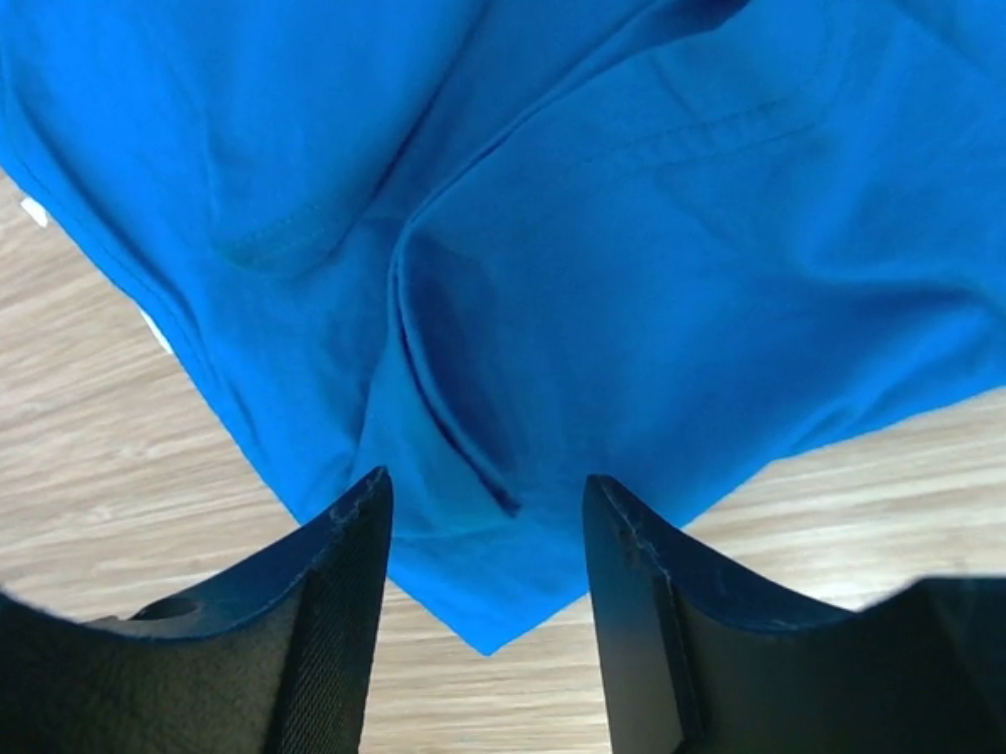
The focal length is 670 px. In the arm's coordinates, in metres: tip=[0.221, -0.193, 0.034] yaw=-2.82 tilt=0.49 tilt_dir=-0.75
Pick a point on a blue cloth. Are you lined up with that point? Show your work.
Blue cloth: at (499, 252)
Going straight down, the gripper lands at: (497, 480)
Gap right in the picture ≈ -0.001 m
Gap up in the picture ≈ 0.051 m
Picture right, in the arm's axes = (cos(yaw), sin(yaw)) = (cos(-2.82), sin(-2.82)) = (-0.949, -0.316)
Picture up, in the arm's axes = (-sin(yaw), cos(yaw)) = (0.316, -0.949)
Move = gap right × picture right + gap up × picture up = -0.001 × (-0.949, -0.316) + 0.051 × (0.316, -0.949) = (0.017, -0.048) m
Target = tip + move = (0.221, -0.193) + (0.017, -0.048) = (0.238, -0.241) m
Distance to move = √(0.017² + (-0.048)²) = 0.051 m
Lined up (within 0.02 m)? 0.051 ≥ 0.02, so no
